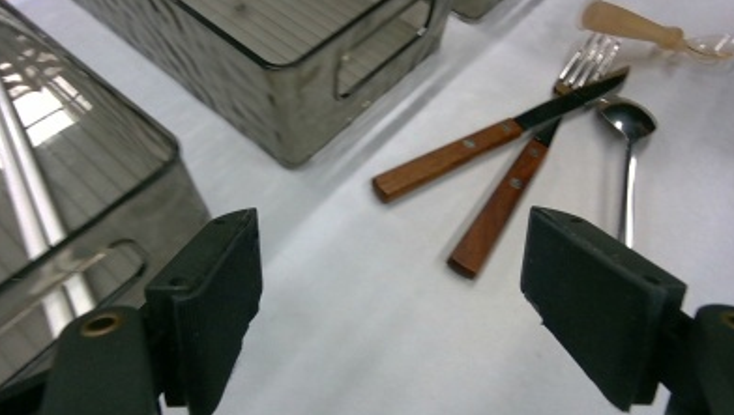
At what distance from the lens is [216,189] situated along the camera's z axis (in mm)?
223

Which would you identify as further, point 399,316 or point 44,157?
point 44,157

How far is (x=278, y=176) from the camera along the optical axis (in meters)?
0.229

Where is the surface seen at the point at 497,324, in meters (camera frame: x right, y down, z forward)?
(0.063, 0.057, 0.198)

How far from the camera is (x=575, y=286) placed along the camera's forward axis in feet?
0.274

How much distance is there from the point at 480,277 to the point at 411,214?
0.161 ft

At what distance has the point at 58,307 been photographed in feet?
0.602

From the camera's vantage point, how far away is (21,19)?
0.178 m

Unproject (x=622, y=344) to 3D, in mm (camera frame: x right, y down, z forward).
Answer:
(46, 25, 73)

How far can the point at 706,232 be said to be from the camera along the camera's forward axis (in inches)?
9.08

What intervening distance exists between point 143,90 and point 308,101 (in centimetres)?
13.0

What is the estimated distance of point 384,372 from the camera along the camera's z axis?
184 millimetres

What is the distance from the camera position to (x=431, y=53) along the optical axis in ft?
0.931

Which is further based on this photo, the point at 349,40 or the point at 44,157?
the point at 44,157

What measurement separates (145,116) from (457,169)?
0.164 m

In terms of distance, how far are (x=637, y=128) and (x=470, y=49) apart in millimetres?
120

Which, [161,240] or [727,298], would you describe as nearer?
[161,240]
